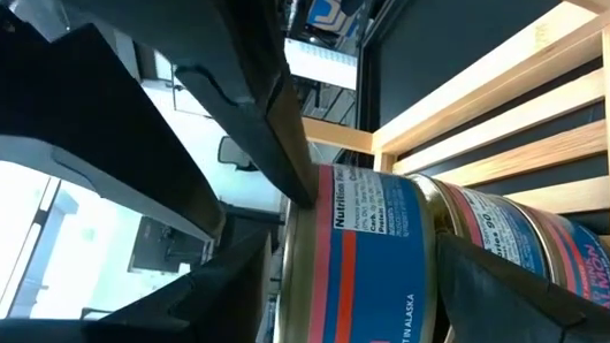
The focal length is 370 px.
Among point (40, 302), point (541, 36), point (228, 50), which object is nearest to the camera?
point (228, 50)

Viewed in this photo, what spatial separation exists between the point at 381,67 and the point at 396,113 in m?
0.095

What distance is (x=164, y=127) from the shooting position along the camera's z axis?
123mm

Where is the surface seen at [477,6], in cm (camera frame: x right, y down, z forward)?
(13.6, -13.0, 28.9)

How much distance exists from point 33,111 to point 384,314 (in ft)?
0.339

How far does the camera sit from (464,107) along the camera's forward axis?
0.841 feet

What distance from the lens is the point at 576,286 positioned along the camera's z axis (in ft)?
0.433

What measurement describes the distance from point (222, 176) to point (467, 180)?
4731 mm

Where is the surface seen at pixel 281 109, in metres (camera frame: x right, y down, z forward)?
(-0.006, -0.015, 0.092)

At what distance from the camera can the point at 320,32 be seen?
119.70 inches

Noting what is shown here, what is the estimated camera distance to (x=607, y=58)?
15.5 cm

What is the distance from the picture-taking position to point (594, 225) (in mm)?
163

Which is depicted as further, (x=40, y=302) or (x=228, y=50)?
(x=40, y=302)

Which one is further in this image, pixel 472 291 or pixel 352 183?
pixel 352 183

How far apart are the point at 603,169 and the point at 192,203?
18.0 cm

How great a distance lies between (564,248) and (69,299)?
168.50 inches

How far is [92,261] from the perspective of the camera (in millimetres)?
3792

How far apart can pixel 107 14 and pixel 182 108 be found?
191.77 inches

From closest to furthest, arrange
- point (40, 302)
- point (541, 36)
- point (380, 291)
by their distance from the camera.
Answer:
point (380, 291)
point (541, 36)
point (40, 302)

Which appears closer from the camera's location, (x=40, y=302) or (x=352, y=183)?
(x=352, y=183)

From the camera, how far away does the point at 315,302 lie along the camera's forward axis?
9.9 centimetres

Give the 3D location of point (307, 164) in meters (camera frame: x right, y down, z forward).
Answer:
(0.001, -0.002, 0.106)

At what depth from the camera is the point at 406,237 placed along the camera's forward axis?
0.108 meters
